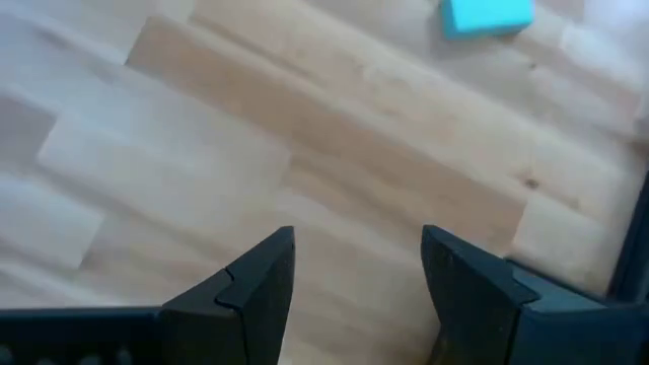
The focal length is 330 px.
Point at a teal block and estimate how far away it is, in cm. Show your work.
Position in the image: (487, 15)
Endpoints: (440, 20), (532, 20)
Span in pixels = 532 − 440 = 92 px
True span ≈ 6.5 cm
Distance from the camera = focal length × true span ÷ span in pixels = 330 × 6.5 ÷ 92 = 23.3 cm
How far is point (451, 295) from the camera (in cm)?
8.4
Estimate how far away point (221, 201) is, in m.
0.21
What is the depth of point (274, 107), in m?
0.22
